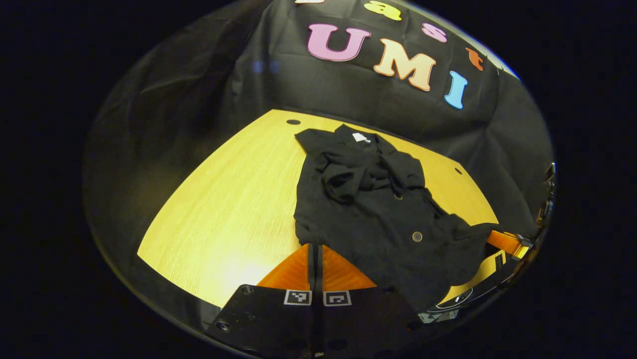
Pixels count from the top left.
Question: Depth to point (x=217, y=188), please. [centimeters] No need to be exact. Answer in JSON.
Answer: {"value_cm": 24}

Question: how far apart point (x=375, y=290) and point (x=313, y=221)
[centimeters] No need to be exact. Answer in JSON.
Answer: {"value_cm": 17}

Question: What's the distance from my viewpoint to point (x=313, y=221)? [centimeters] No need to be exact. Answer in JSON.
Answer: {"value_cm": 23}

Question: Which has the larger distance to the camera, point (x=209, y=261) or point (x=239, y=133)? Answer in JSON.
Answer: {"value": "point (x=239, y=133)"}

Question: What's the distance to point (x=374, y=228) from the camera position? [centimeters] No need to be exact. Answer in JSON.
Answer: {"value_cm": 24}

